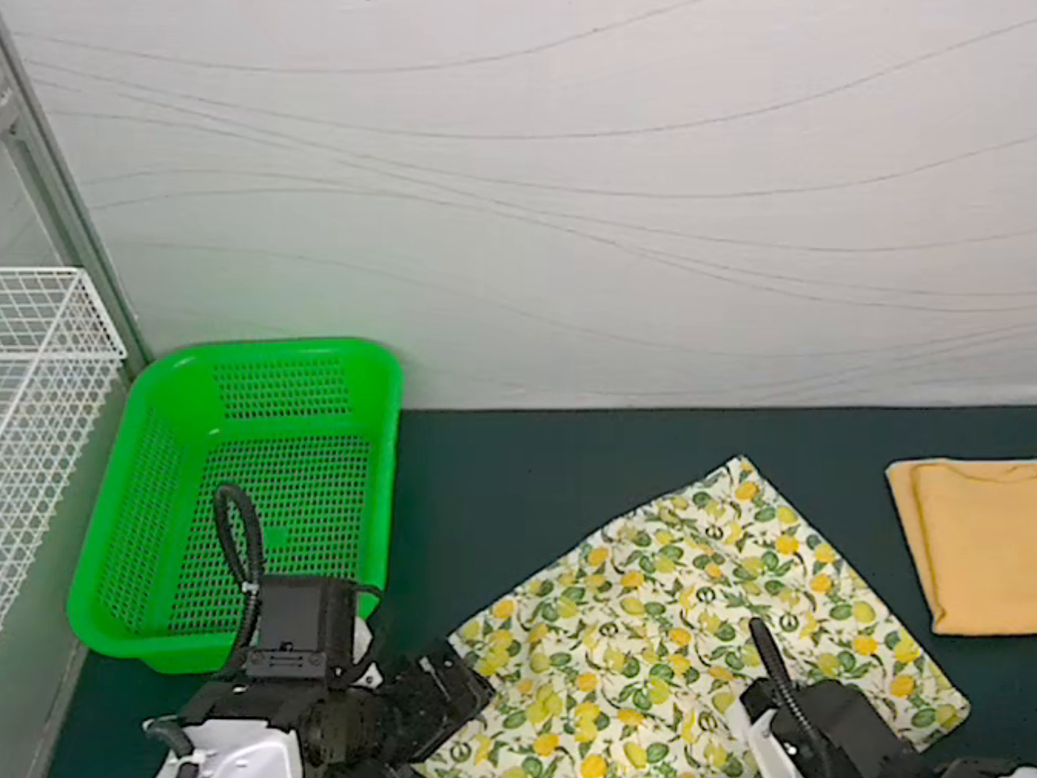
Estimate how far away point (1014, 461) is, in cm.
116.8
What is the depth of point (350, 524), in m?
1.02
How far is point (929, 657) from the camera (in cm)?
102.2
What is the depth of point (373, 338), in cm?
121.5
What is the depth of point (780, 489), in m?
1.17
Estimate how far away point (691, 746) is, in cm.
95.9
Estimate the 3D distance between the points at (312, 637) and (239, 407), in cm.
58.1
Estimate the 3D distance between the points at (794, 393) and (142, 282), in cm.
69.0
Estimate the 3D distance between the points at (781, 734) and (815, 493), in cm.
47.8
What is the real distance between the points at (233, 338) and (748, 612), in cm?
63.2
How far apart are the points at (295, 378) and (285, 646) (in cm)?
55.0
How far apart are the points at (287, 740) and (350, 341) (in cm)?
68.6
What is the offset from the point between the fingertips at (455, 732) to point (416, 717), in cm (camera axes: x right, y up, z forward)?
-1.0, 3.0, -10.0
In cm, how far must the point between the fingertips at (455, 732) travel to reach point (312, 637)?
22.3
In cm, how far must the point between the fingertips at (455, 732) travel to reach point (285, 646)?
22.6
